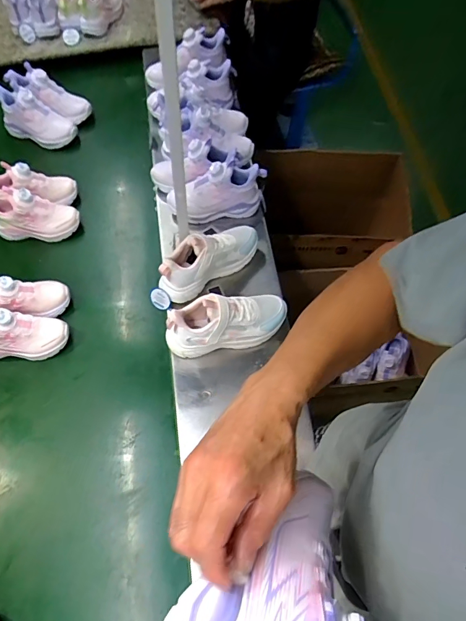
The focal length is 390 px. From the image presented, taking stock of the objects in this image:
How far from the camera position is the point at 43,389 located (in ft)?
2.387

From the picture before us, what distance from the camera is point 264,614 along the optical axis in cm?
22.1

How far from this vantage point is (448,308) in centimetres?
31.6

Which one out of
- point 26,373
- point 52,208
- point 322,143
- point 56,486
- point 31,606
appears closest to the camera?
point 31,606

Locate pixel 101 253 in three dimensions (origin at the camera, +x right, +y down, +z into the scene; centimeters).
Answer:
(-31.6, -12.5, 93.0)

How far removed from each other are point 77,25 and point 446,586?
1616 millimetres

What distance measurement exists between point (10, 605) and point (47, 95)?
3.970 ft

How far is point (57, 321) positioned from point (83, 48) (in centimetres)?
98.7

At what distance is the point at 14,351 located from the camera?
72.3 cm

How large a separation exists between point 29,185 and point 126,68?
0.642 metres

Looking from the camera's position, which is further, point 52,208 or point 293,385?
point 52,208

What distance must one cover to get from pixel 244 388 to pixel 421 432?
154mm

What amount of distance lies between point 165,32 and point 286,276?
0.733 meters

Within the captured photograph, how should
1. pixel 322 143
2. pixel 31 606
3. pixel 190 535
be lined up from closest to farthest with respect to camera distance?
1. pixel 190 535
2. pixel 31 606
3. pixel 322 143

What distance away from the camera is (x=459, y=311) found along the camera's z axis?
308 mm

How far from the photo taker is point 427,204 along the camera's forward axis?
1.914 m

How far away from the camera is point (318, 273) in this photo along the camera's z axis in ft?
3.912

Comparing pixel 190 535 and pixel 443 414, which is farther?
pixel 443 414

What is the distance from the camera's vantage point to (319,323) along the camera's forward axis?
1.169ft

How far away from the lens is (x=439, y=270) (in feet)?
1.109

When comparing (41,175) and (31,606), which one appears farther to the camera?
(41,175)

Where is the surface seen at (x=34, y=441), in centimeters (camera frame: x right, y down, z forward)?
(-38.5, 25.4, 67.7)

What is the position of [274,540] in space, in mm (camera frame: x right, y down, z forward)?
(32, 177, 272)
